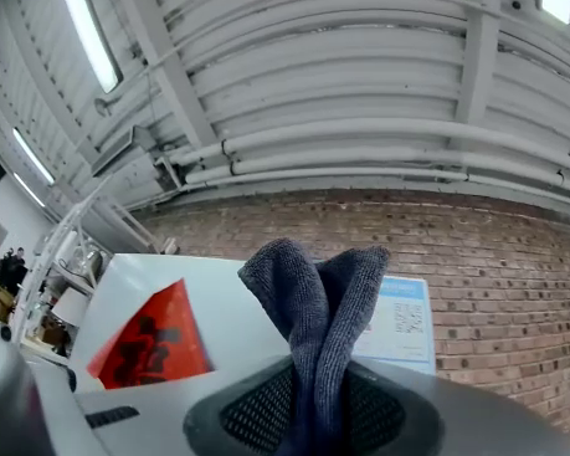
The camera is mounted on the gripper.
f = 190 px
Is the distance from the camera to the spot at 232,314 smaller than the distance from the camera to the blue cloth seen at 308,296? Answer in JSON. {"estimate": false}
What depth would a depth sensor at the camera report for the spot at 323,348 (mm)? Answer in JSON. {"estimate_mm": 76}
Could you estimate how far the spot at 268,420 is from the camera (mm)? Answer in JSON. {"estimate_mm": 58}
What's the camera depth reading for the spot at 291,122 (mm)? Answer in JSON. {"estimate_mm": 1395}
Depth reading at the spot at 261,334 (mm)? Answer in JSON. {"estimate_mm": 144}
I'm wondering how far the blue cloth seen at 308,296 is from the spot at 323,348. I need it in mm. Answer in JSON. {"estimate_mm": 27}
